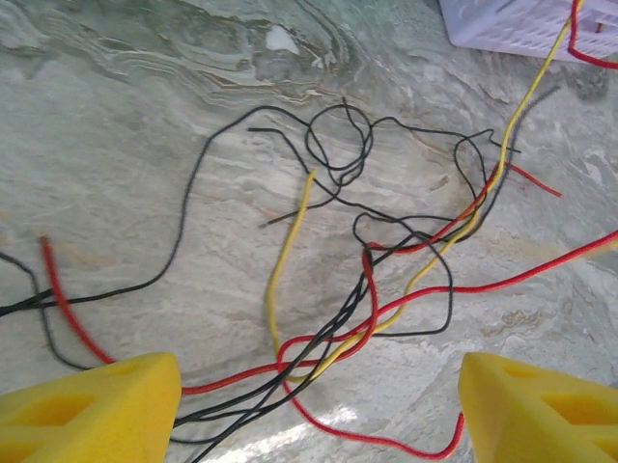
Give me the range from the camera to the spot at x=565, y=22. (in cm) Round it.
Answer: The camera is 30 cm from the spot at x=565, y=22.
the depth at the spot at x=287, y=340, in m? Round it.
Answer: About 0.20 m from the camera.
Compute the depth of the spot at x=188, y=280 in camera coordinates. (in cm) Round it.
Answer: Roughly 18 cm.
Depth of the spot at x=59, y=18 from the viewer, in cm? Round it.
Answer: Depth: 17 cm.
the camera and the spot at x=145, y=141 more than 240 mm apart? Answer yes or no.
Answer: No
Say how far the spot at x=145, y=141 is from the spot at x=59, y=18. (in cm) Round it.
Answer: Looks like 7 cm.
